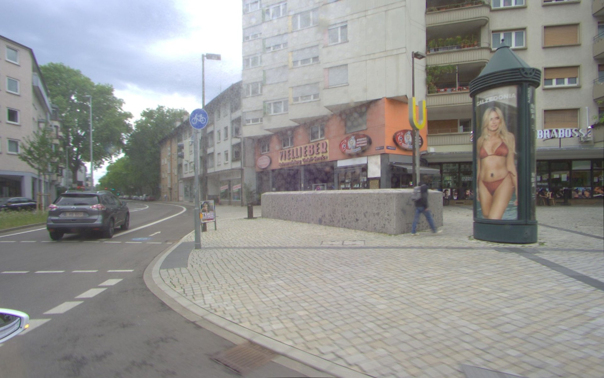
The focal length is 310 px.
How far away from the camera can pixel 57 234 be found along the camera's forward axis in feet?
35.6

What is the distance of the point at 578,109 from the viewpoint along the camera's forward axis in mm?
20825

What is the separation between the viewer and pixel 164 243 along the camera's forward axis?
10641mm

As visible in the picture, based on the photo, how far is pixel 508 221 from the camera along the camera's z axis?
8.11 m

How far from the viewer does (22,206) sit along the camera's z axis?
1849cm

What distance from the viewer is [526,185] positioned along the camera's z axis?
7.97m

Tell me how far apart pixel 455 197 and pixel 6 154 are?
39497 millimetres

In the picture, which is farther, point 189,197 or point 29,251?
point 189,197

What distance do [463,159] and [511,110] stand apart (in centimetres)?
1526

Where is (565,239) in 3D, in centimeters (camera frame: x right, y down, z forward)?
(745, 122, 874)

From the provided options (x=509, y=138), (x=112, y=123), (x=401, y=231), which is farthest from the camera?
(x=112, y=123)

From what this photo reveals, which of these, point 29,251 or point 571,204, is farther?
point 571,204

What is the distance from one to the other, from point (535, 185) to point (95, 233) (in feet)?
49.3

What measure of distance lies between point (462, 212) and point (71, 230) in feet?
59.8

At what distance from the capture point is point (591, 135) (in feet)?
66.9

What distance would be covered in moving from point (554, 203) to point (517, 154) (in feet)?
56.4

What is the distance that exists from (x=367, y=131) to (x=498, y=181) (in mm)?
12857

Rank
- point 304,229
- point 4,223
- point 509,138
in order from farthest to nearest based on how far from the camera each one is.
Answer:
point 4,223 > point 304,229 > point 509,138

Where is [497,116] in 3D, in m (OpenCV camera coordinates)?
(5.22, -2.01, 8.26)

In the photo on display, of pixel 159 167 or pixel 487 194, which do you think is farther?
pixel 159 167

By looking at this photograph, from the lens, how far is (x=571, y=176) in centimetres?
2094

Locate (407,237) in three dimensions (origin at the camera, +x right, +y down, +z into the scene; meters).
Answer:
(3.26, 1.28, 9.55)

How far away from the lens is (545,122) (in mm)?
21250
